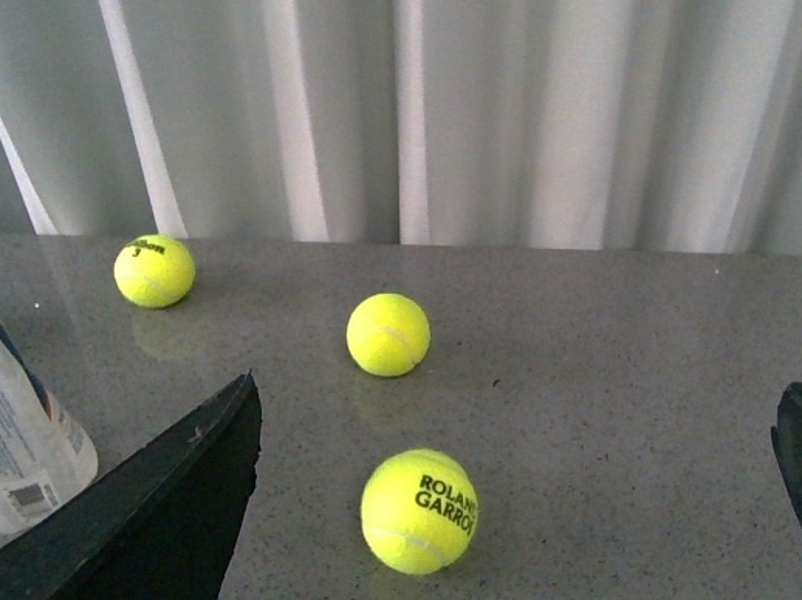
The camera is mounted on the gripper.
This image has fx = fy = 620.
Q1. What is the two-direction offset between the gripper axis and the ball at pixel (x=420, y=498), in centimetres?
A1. 2.9 centimetres left; 21.0 centimetres down.

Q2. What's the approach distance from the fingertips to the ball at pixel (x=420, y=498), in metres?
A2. 0.147 metres.

